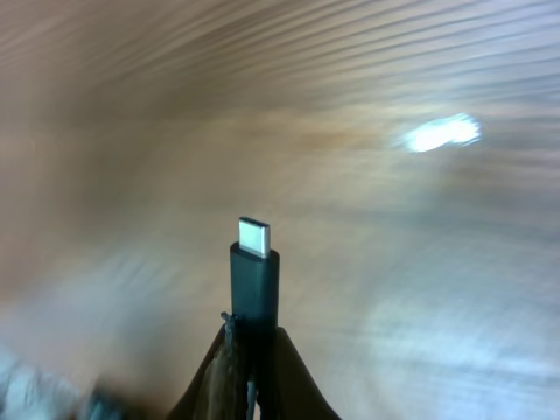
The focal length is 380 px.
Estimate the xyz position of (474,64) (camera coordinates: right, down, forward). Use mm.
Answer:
(116, -87, 230)

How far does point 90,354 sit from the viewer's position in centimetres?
52.5

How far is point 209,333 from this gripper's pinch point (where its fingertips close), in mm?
323

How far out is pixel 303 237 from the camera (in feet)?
1.029

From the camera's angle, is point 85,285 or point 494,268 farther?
point 85,285

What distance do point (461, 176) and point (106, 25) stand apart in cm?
35.0

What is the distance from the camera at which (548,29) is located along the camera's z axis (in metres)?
0.210

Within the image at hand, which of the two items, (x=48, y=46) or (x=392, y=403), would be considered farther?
(x=48, y=46)

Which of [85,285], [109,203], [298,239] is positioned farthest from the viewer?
[85,285]

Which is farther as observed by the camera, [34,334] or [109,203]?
[34,334]

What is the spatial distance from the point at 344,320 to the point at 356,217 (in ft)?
0.291

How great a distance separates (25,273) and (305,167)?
0.512m

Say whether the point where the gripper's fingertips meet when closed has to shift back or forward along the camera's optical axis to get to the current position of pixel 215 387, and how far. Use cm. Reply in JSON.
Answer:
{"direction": "back", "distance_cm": 3.1}

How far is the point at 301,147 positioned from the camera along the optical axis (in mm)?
296

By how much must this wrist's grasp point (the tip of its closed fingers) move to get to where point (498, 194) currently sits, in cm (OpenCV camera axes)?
(14.0, -4.4, 14.5)

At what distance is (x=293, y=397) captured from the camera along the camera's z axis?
0.062 meters

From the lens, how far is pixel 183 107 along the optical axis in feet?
1.123

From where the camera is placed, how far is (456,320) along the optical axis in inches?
10.63

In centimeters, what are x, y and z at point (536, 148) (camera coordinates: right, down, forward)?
(14.9, -3.6, 22.5)

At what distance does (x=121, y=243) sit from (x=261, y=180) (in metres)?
0.211

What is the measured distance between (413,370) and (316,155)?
7.12 inches

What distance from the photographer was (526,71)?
21.9 cm

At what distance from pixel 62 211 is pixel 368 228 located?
0.397m

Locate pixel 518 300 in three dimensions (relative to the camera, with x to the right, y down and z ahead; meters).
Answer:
(0.153, 0.058, 0.248)

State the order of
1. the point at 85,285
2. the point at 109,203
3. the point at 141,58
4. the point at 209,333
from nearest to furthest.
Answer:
the point at 141,58, the point at 209,333, the point at 109,203, the point at 85,285

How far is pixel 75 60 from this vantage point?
1.308ft

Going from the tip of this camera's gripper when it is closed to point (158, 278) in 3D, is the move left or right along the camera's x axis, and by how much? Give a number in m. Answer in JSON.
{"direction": "left", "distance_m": 0.131}
